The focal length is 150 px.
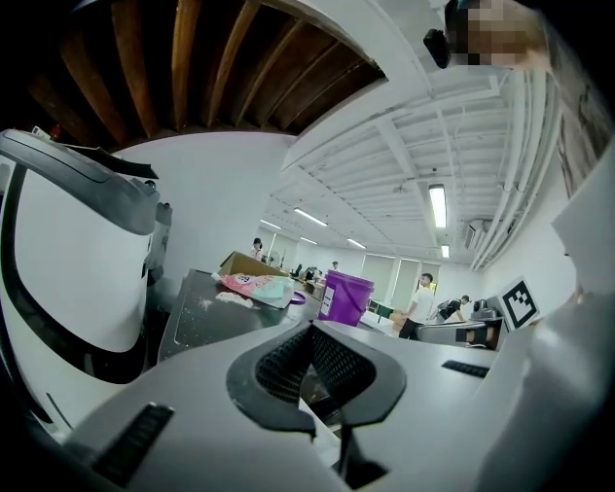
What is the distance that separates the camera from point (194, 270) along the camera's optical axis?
1.594 feet

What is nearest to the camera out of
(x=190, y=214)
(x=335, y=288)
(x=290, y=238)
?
(x=335, y=288)

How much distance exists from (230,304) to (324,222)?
165.93 inches

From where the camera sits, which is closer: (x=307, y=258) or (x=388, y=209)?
(x=388, y=209)

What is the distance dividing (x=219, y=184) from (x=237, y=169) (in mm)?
242

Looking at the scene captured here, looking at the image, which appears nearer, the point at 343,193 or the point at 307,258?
the point at 343,193

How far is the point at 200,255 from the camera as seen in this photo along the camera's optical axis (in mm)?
1152

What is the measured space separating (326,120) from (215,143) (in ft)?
3.571

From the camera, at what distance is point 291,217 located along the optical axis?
4600mm

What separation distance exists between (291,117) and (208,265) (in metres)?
1.712

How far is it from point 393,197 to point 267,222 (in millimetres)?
3783

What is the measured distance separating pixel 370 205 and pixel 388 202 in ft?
1.420

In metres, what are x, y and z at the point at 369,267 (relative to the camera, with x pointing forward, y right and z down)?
(5.145, 2.274, 0.805)

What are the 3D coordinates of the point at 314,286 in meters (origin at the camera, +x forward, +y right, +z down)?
(4.298, 0.218, 1.211)

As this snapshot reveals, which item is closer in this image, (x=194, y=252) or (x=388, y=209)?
(x=194, y=252)

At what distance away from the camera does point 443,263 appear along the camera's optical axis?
381.9 cm

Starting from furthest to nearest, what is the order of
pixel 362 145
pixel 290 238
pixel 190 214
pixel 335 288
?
pixel 290 238, pixel 362 145, pixel 190 214, pixel 335 288

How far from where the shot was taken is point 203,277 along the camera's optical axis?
1.504ft

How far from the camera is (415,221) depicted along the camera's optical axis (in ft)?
8.980

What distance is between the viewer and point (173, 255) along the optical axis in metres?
0.994

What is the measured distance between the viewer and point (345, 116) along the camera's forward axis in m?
1.073

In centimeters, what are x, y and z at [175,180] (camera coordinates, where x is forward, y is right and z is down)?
(94.1, -112.1, -56.5)

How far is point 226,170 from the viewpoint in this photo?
121.1 centimetres
